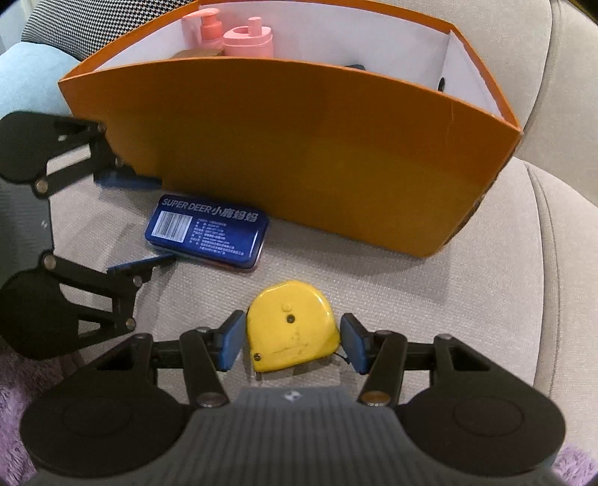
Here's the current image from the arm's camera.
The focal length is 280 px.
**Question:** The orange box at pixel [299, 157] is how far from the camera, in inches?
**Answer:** About 5in

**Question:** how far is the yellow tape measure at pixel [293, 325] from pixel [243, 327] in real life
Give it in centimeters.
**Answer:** About 2cm

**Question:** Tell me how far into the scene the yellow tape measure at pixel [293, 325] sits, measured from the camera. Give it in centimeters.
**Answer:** About 13cm

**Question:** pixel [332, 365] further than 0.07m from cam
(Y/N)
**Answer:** Y

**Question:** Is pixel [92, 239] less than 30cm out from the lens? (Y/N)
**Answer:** Y

